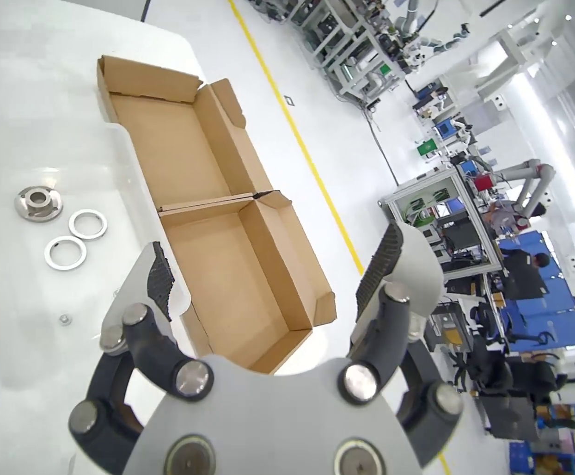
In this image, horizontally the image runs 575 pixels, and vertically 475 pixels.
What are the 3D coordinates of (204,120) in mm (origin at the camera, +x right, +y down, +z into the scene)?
(-213, -293, 533)

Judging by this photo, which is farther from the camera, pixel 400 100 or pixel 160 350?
pixel 400 100

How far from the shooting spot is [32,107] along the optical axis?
31.3 centimetres

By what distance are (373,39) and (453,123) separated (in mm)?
3853

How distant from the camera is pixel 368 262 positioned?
7.544 feet

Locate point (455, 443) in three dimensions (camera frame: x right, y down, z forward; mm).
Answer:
(1941, 2381, 2459)

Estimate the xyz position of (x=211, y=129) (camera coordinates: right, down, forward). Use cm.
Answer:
(-19.4, -26.7, 53.0)

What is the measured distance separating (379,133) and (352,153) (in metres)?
1.60

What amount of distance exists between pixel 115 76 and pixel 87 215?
11.38 inches

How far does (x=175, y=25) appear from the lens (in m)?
1.57

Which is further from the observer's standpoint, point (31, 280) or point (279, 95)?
point (279, 95)

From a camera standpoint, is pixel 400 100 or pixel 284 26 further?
pixel 400 100

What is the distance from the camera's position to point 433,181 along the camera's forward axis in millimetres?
2584

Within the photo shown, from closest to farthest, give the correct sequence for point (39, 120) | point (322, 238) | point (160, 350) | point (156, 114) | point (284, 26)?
1. point (160, 350)
2. point (39, 120)
3. point (156, 114)
4. point (322, 238)
5. point (284, 26)

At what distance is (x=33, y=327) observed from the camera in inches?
10.00

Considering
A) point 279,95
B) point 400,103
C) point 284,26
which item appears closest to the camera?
point 279,95

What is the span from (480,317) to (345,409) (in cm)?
352.5

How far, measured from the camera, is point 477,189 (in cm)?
253.7

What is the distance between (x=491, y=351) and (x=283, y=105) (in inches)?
147.68

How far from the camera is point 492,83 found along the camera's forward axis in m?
4.92

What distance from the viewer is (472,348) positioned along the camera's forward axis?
8.047 ft

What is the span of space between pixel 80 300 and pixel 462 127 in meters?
7.44

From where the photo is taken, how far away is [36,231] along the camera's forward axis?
282 mm
